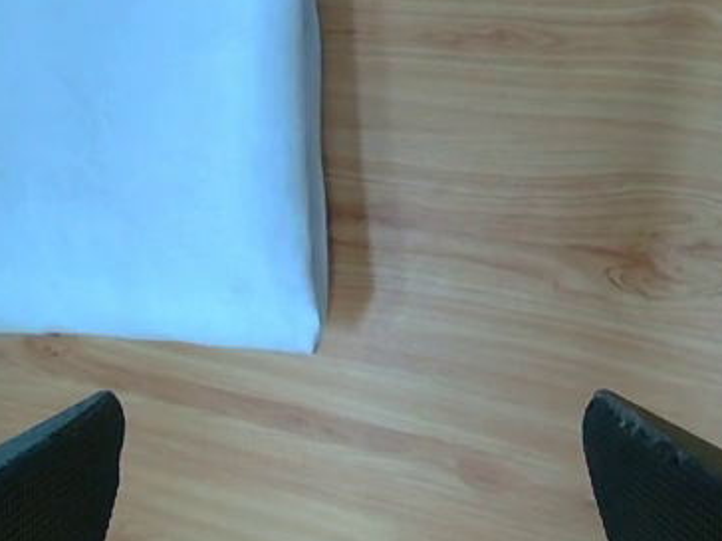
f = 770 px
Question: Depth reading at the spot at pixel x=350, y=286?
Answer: 13.2 inches

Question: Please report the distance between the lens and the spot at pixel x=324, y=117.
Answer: 12.9 inches

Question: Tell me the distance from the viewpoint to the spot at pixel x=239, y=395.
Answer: 14.3 inches

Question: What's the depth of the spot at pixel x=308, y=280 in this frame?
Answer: 11.9 inches

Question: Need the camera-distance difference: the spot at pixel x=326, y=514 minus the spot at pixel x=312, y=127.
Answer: 2.2 inches

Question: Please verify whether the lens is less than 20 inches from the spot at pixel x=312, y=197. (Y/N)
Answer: Y

